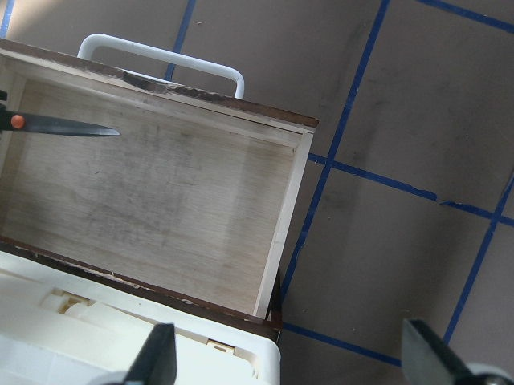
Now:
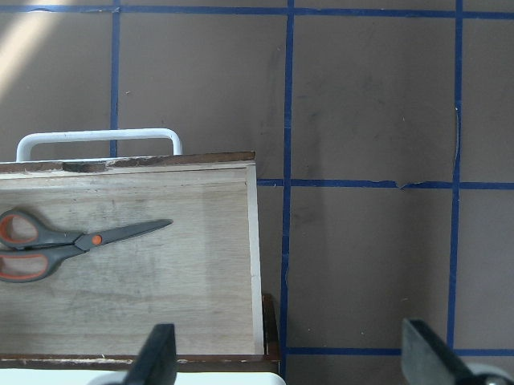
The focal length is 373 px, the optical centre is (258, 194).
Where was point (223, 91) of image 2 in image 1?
[294, 51]
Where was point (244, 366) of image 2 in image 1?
[244, 325]
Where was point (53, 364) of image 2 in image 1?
[63, 265]
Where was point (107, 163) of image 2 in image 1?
[168, 86]
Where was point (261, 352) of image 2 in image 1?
[262, 316]
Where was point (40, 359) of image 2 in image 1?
[52, 257]
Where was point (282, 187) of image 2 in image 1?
[322, 165]
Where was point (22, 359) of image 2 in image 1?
[34, 252]
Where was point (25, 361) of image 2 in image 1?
[37, 254]
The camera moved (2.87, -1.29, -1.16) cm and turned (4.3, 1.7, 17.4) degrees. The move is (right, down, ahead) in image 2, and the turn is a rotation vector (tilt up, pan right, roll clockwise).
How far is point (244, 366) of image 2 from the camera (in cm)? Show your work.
In image 1: (244, 325)
Lens distortion: small
With the camera's turn undone = (244, 325) rotated by (-4.3, -1.7, -17.4) degrees = (278, 357)
Disparity in x = 278 − 244 = 34 px
Pixels from centre = 278 − 258 = 20 px
Depth = (focal length × move right − pixels from centre × move ahead) / disparity = (373 × 2.87 − 20 × (-1.16)) / 34 = (1070.51 − (-23.2)) / 34 = 1093.71 / 34 = 32.2 cm
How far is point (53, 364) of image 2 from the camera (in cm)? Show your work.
In image 1: (63, 265)
Lens distortion: small
With the camera's turn undone = (63, 265) rotated by (-4.3, -1.7, -17.4) degrees = (80, 355)
Disparity in x = 80 − 53 = 27 px
Pixels from centre = 80 − 258 = -178 px
Depth = (focal length × move right − pixels from centre × move ahead) / disparity = (373 × 2.87 − (-178) × (-1.16)) / 27 = (1070.51 − 206.48) / 27 = 864.03 / 27 = 32.0 cm
